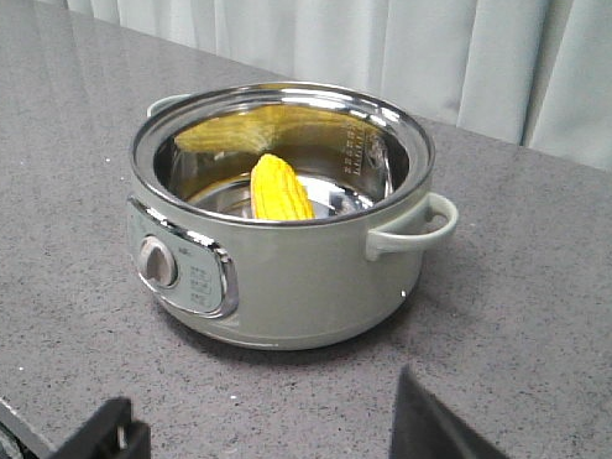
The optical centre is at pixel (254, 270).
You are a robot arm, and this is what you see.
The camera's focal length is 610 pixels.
How far and in which direction is the corn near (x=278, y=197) from the gripper's fingertips? Give it as x, y, z in cm using camera axes x right, y down, z forward.
Answer: (1.7, -9.1, 37.8)
